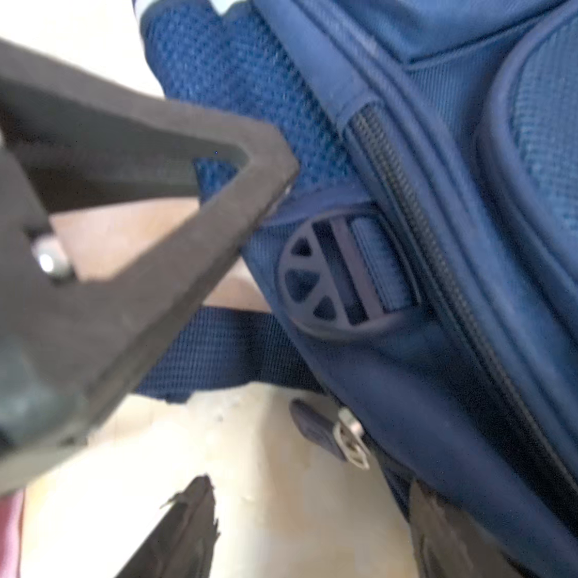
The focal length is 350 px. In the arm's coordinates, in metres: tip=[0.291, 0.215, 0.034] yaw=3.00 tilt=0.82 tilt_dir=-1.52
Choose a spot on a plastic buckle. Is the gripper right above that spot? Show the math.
Plastic buckle: pixel (333, 304)
Going straight down, the gripper lands at: (320, 491)
Gap right in the image ≈ 0.012 m
Gap up in the image ≈ 0.046 m
Image right, in the arm's axes = (cos(yaw), sin(yaw)) = (cos(3.00), sin(3.00)) = (-0.990, 0.141)
Image up, in the arm's axes = (-sin(yaw), cos(yaw)) = (-0.141, -0.990)
Move = gap right * image right + gap up * image up = 0.012 * (-0.990, 0.141) + 0.046 * (-0.141, -0.990) = (-0.018, -0.044) m
New position = tip + move = (0.291, 0.215) + (-0.018, -0.044) = (0.273, 0.171) m
Distance to move = sqrt((-0.018)^2 + (-0.044)^2) = 0.048 m
Lined up (within 0.02 m)? 0.048 >= 0.02, so no
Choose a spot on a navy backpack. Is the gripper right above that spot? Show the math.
Navy backpack: pixel (522, 256)
Going straight down, the gripper lands at: (320, 491)
Gap right in the image ≈ 0.056 m
Gap up in the image ≈ 0.053 m
Image right, in the arm's axes = (cos(yaw), sin(yaw)) = (cos(3.00), sin(3.00)) = (-0.990, 0.141)
Image up, in the arm's axes = (-sin(yaw), cos(yaw)) = (-0.141, -0.990)
Move = gap right * image right + gap up * image up = 0.056 * (-0.990, 0.141) + 0.053 * (-0.141, -0.990) = (-0.063, -0.045) m
New position = tip + move = (0.291, 0.215) + (-0.063, -0.045) = (0.228, 0.170) m
Distance to move = sqrt((-0.063)^2 + (-0.045)^2) = 0.077 m
Lined up (within 0.02 m)? 0.077 >= 0.02, so no
